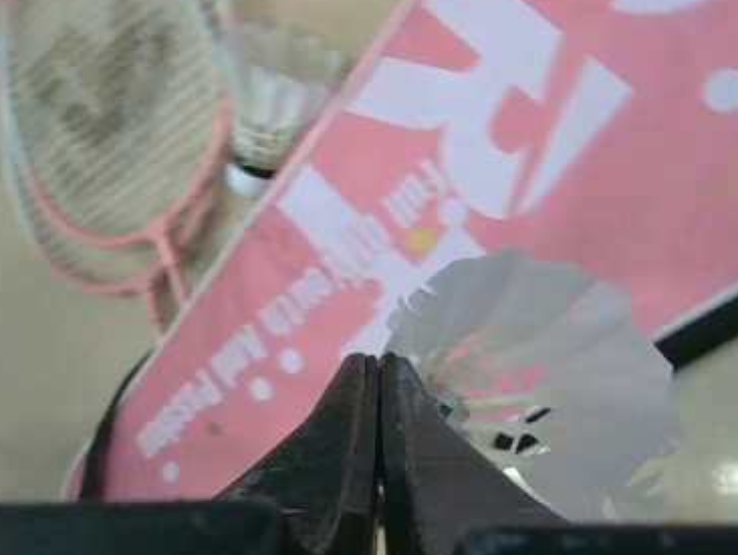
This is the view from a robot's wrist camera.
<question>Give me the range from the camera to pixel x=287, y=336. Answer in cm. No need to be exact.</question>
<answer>It's about 38 cm away.</answer>
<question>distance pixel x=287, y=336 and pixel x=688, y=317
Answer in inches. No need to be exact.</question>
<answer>Straight line: 7 in.</answer>
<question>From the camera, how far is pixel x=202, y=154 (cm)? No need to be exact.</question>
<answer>Pixel x=202, y=154 sits about 44 cm away.</answer>
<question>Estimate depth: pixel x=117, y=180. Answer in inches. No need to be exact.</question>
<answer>Roughly 19 in from the viewpoint.</answer>
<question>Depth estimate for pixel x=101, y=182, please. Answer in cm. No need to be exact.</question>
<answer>About 49 cm from the camera.</answer>
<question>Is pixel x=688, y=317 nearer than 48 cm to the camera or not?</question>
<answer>Yep</answer>
